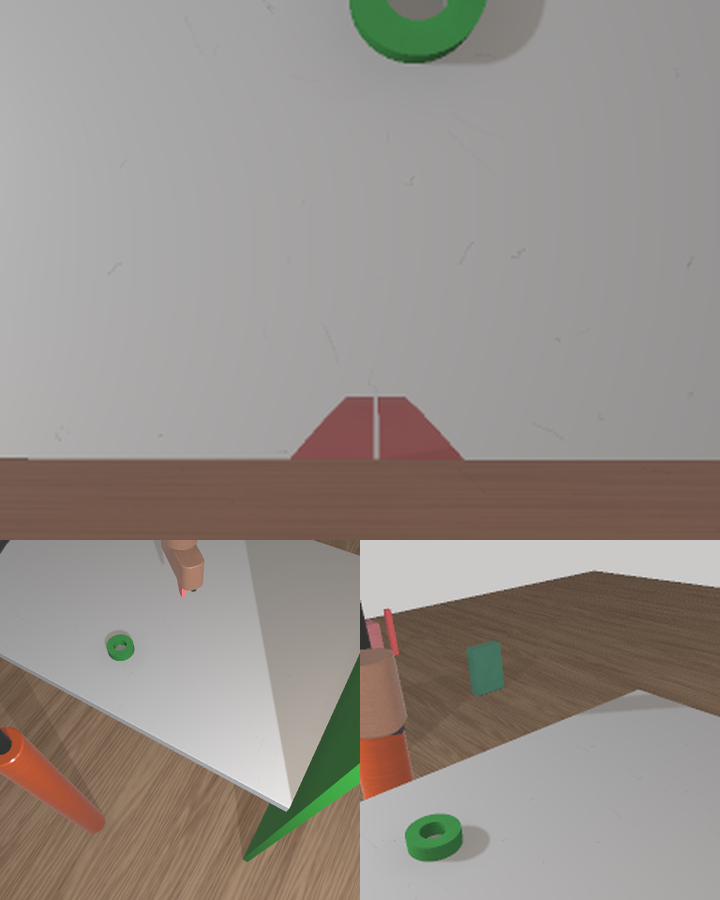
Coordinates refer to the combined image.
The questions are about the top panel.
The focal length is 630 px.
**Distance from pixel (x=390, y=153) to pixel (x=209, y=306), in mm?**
About 116 millimetres, straight-line.

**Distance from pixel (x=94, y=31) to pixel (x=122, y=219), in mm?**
About 93 millimetres, straight-line.

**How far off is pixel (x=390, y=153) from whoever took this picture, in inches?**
11.9 inches or so.

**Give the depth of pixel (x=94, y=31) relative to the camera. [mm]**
It's about 293 millimetres away.

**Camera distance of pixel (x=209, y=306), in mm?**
Depth: 312 millimetres.

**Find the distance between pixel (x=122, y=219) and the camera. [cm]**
Depth: 30.6 centimetres.

